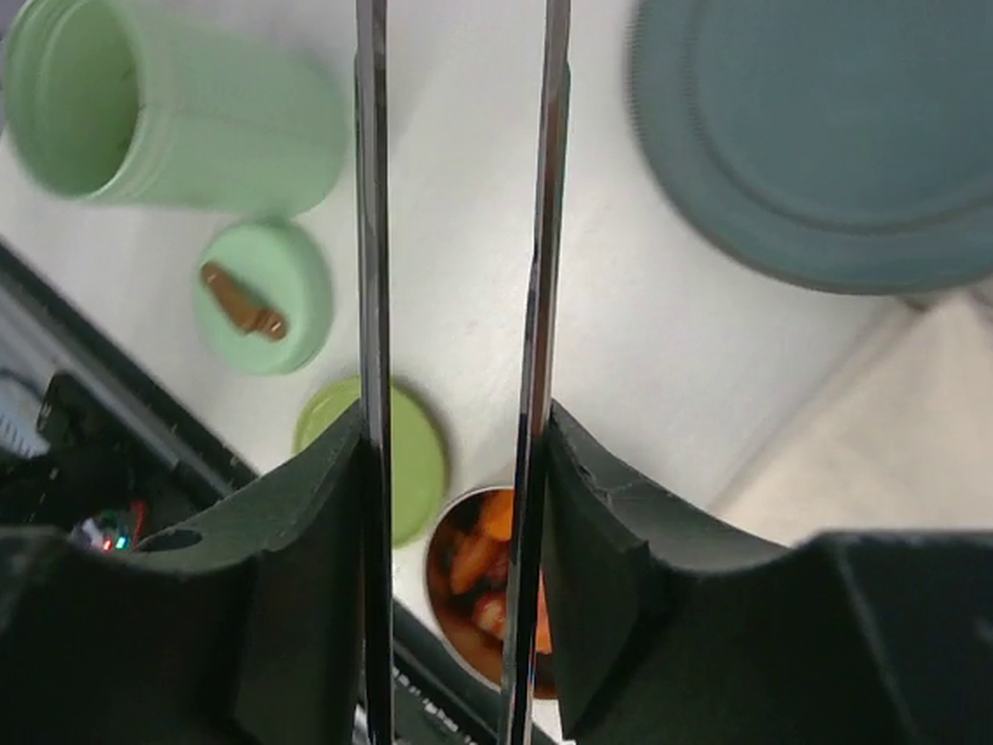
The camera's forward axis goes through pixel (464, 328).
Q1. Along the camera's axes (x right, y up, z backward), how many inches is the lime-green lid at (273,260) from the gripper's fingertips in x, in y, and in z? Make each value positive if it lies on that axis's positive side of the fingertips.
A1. (-4.8, 2.4, -11.6)

